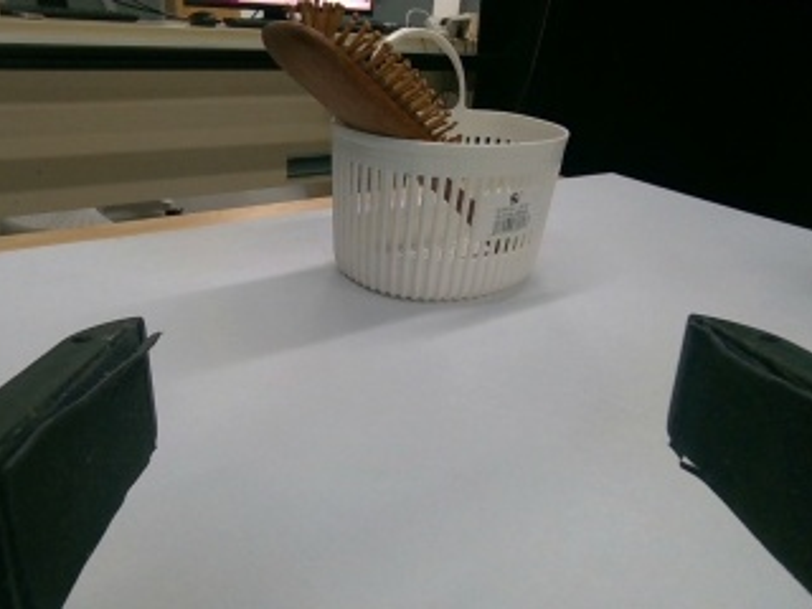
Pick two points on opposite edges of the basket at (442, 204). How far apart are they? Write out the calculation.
Real size ~ 14.1 cm
Edges: (334, 144), (550, 200)
Size in pixels = sqrt((550 - 334)**2 + (200 - 144)**2) = 223 px
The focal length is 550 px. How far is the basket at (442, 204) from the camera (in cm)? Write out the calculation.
Depth = focal length * real size / size in pixels = 550 * 14.1 / 223 = 34.8 cm
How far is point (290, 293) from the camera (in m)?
0.359
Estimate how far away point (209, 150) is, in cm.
147.6
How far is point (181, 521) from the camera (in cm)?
19.3
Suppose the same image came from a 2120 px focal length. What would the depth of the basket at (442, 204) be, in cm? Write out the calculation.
Depth = focal length * real size / size in pixels = 2120 * 14.1 / 223 = 134.0 cm
